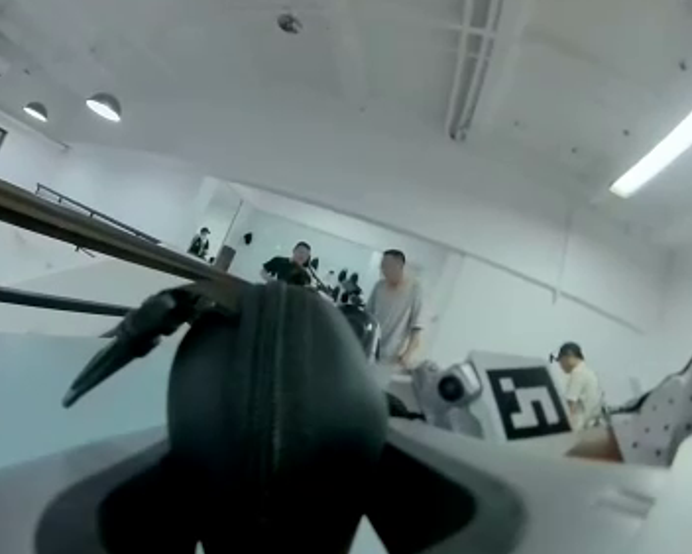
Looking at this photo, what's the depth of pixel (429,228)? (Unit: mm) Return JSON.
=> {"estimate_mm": 3235}
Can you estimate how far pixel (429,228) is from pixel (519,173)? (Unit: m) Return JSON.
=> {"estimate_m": 1.281}
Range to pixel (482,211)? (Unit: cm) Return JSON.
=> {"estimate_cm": 319.4}
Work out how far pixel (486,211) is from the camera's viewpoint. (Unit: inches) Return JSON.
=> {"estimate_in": 125.6}
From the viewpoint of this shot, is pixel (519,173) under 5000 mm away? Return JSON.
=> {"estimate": true}
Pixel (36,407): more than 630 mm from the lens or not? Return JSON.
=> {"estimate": false}
